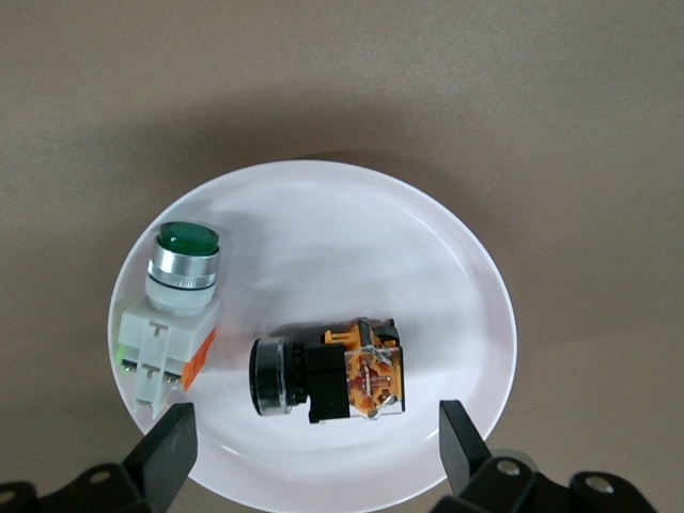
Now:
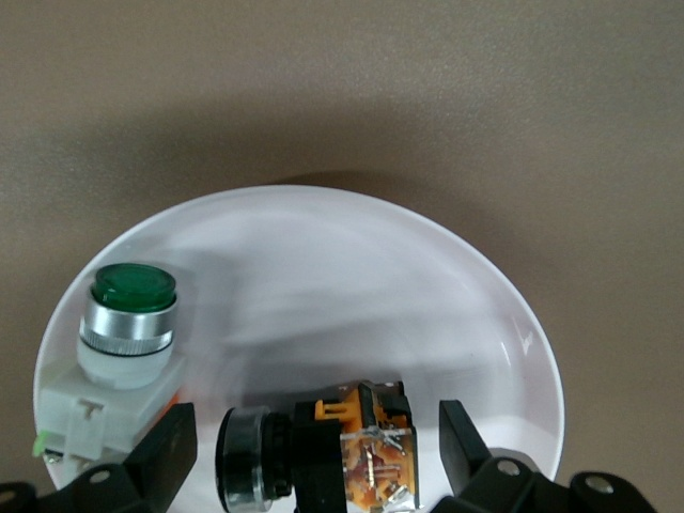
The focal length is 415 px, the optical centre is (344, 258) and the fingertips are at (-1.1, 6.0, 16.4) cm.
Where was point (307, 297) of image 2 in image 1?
[319, 250]
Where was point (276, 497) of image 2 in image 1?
[295, 403]
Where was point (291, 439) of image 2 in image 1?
[306, 358]
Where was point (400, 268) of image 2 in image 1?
[392, 228]
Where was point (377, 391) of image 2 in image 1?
[373, 326]
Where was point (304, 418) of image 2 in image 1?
[316, 342]
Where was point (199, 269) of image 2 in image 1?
[235, 228]
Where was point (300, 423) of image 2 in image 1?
[314, 345]
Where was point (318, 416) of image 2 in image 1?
[327, 341]
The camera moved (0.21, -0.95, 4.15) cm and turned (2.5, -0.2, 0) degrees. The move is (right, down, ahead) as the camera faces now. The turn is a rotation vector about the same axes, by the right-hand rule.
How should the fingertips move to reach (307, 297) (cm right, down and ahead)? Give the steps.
Match in image 1: (319, 250)
Lens distortion: small
Corrected for the turn = (319, 250) rotated by (-2.5, 0.2, 0) degrees = (320, 268)
Shift in y = 268 - 297 = -29 px
Pixels from centre = 268 - 258 = 10 px
Depth = (focal length * move down - pixels from centre * move ahead) / shift = (415 * (-0.95) - 10 * 4.15) / (-29) = (-394.25 - 41.5) / (-29) = -435.75 / (-29) = 15.0 cm
Right of the camera = (x - centre x) * depth / focal length = (307 - 344) * 15.0 / 415 = -1.3 cm
Down from the camera = (y - centre y) * depth / focal length = (297 - 258) * 15.0 / 415 = 1.4 cm
Offset = (right, down, depth) - fingertips = (-1.3, 1.4, 15.0) - (-1.1, 6.0, 16.4) = (-0.2, -4.6, -1.4) cm
Would the fingertips close on that exact spot? no
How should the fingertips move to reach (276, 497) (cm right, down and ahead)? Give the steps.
Match in image 1: (295, 403)
Lens distortion: small
Corrected for the turn = (295, 403) rotated by (-2.5, 0.2, 0) degrees = (296, 424)
Shift in y = 424 - 497 = -73 px
Pixels from centre = 424 - 258 = 166 px
Depth = (focal length * move down - pixels from centre * move ahead) / shift = (415 * (-0.95) - 166 * 4.15) / (-73) = (-394.25 - 688.9) / (-73) = -1083.15 / (-73) = 14.8 cm
Right of the camera = (x - centre x) * depth / focal length = (276 - 344) * 14.8 / 415 = -2.4 cm
Down from the camera = (y - centre y) * depth / focal length = (497 - 258) * 14.8 / 415 = 8.5 cm
Offset = (right, down, depth) - fingertips = (-2.4, 8.5, 14.8) - (-1.1, 6.0, 16.4) = (-1.3, 2.5, -1.6) cm
Would the fingertips close on that exact spot? no
